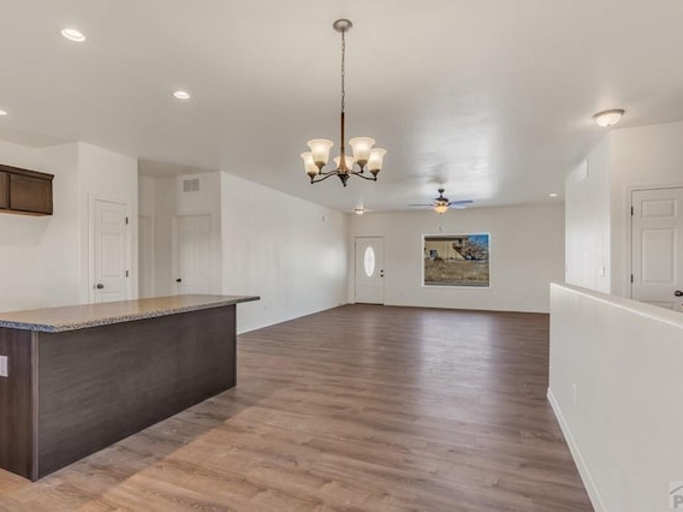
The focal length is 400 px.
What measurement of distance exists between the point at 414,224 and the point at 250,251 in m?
5.43

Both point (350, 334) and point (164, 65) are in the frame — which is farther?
point (350, 334)

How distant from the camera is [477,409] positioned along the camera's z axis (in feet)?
11.6

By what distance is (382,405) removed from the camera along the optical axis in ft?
11.8

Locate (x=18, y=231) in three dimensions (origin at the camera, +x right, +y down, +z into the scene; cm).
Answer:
(-399, -30, 487)

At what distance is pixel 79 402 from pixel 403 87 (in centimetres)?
331

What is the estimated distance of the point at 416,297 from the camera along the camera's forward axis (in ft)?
36.6

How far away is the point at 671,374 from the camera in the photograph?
4.15ft

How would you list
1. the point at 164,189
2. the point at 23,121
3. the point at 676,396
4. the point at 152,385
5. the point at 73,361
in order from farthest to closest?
the point at 164,189 → the point at 23,121 → the point at 152,385 → the point at 73,361 → the point at 676,396

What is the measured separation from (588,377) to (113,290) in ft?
17.3

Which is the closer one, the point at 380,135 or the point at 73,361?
the point at 73,361

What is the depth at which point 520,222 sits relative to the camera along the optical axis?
403 inches

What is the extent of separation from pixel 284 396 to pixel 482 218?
8222 millimetres

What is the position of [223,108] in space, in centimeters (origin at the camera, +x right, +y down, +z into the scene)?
(-111, -138, 374)

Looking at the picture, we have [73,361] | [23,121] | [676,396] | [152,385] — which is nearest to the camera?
[676,396]

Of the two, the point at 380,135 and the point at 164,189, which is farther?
the point at 164,189

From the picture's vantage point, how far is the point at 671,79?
321 centimetres

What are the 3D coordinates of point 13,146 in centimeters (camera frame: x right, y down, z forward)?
(-397, -133, 477)

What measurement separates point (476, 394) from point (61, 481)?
3345 mm

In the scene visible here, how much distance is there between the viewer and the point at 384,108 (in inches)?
148

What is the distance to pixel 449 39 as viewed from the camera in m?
2.60

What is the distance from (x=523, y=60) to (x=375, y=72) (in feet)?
3.43

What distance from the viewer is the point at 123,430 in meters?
2.91
